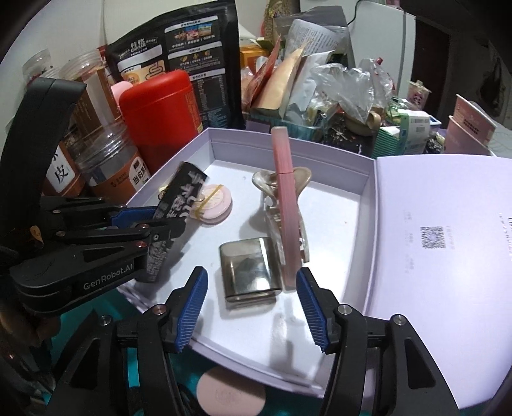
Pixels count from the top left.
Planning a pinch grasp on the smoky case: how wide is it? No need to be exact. I'd put it at 4 cm.
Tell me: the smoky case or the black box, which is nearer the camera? The smoky case, I think.
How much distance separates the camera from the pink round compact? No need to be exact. It's about 22 cm away.
